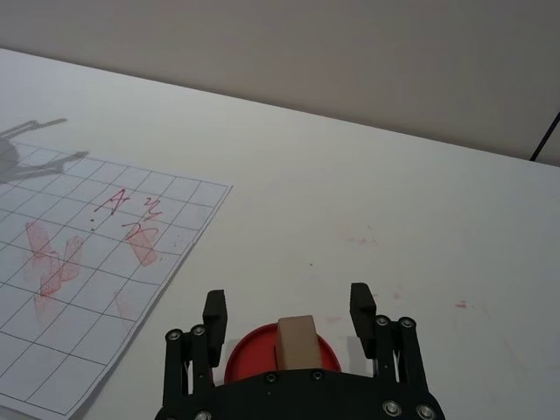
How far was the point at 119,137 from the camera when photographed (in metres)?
0.359

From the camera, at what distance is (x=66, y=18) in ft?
1.510

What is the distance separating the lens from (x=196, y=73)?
44.7cm

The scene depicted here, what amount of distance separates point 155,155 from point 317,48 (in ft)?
0.674

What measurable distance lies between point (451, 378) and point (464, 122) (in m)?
0.270

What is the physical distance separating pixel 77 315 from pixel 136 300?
0.036 meters

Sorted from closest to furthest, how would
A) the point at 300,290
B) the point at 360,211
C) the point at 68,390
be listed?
the point at 68,390
the point at 300,290
the point at 360,211

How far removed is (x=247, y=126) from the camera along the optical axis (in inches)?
15.30

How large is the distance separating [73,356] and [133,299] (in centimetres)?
4.6

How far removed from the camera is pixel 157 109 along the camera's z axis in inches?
15.79

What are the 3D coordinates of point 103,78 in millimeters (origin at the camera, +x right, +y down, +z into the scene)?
(-228, -172, 446)

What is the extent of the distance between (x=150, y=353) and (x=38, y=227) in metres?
0.147

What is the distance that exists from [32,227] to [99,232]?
0.053 meters

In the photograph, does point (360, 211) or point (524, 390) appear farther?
point (360, 211)

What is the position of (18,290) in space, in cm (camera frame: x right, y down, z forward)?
(-17.5, 5.5, 23.0)

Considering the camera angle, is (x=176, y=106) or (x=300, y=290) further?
(x=176, y=106)

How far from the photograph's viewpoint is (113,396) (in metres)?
0.194

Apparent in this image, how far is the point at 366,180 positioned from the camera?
339 millimetres

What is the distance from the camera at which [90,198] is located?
294mm

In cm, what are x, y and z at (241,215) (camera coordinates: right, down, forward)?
(-3.2, 0.5, 29.2)

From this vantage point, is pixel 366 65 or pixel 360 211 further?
pixel 366 65

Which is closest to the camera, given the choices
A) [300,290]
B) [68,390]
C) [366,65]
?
[68,390]

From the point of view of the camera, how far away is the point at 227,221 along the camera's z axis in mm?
285
